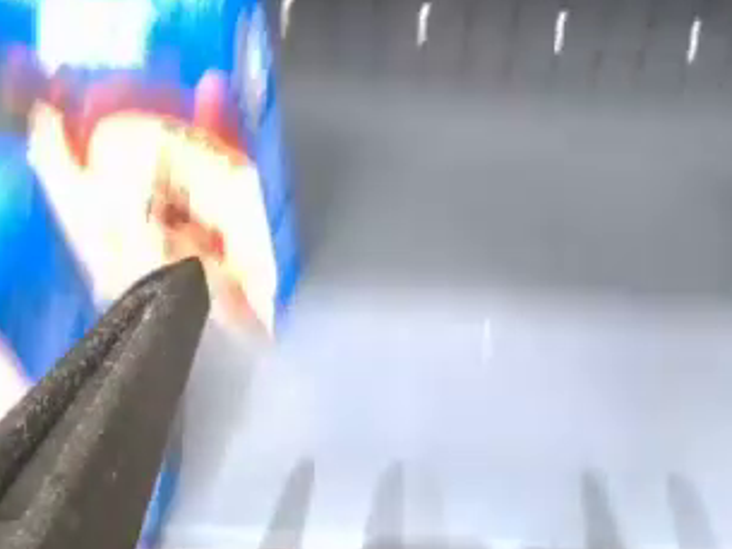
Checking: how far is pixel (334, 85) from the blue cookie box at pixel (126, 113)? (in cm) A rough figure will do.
about 20 centimeters

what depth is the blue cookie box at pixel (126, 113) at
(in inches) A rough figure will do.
about 10 inches

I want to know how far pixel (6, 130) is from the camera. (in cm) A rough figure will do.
about 40 centimeters

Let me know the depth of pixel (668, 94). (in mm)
about 439 millimeters

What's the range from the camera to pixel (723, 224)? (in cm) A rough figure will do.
about 39 centimeters

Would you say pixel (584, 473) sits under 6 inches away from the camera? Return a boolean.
false

